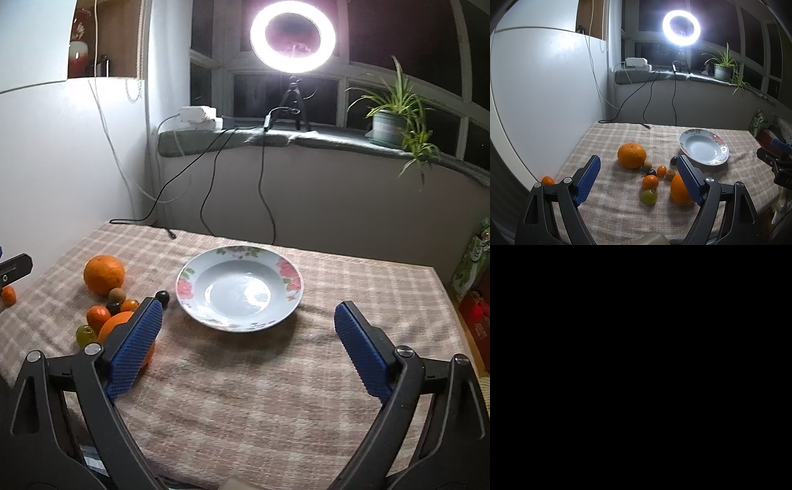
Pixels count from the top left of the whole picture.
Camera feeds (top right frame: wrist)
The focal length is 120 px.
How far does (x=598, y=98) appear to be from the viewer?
0.549 m

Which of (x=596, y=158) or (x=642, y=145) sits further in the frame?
(x=642, y=145)

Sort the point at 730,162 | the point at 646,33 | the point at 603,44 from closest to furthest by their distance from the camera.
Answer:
the point at 730,162
the point at 603,44
the point at 646,33

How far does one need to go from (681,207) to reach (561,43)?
522 mm

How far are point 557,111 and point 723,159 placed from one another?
50.4 centimetres

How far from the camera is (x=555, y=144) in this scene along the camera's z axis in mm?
269

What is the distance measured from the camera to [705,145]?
352 millimetres

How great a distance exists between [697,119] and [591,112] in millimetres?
656

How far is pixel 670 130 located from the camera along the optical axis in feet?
1.471

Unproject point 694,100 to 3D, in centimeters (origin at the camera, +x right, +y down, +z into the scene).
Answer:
(34.4, -15.4, 66.1)

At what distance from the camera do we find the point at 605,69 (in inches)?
23.51

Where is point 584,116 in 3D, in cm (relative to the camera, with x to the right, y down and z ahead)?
(-22.2, -3.7, 43.4)

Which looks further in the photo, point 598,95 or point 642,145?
point 598,95

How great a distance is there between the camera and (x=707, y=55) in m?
1.067

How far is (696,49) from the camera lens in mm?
1066

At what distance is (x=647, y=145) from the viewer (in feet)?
1.222

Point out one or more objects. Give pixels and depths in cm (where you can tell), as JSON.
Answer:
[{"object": "green grape-like fruit", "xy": [649, 196], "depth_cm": 20.1}, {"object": "small tangerine", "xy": [649, 182], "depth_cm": 22.4}, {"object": "ring light", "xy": [681, 27]}, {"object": "large mandarin", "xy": [632, 155], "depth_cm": 27.2}, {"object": "potted plant", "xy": [723, 70], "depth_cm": 57.1}]

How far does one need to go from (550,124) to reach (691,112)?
2.437 ft
